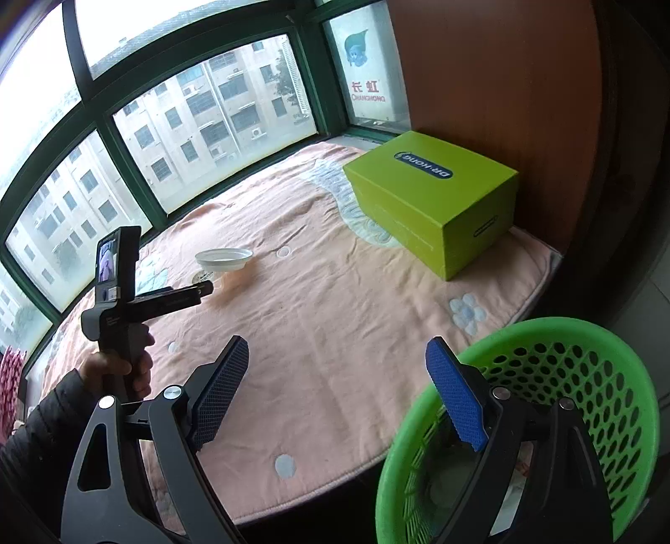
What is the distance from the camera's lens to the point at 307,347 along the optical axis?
0.272 m

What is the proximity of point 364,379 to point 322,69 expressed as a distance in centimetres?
81.1

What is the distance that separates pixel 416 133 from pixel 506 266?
0.245 metres

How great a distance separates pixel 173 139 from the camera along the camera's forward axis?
551mm

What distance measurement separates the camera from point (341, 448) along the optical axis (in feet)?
0.614

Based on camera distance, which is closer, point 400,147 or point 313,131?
point 400,147

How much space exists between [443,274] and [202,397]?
0.868 ft

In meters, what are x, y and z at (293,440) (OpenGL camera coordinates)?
(-0.041, -0.159, -0.201)

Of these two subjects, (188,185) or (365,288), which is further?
(188,185)

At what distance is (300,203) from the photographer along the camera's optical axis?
48.3 cm

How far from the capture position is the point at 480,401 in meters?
0.067

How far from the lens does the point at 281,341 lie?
0.286 meters

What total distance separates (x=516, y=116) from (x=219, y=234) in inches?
21.85

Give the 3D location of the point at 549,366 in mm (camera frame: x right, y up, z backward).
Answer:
(221, -100, -187)

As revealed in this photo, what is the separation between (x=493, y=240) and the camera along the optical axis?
0.925 feet

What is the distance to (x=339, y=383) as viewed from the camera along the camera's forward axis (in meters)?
0.233

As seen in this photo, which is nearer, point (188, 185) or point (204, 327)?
point (204, 327)
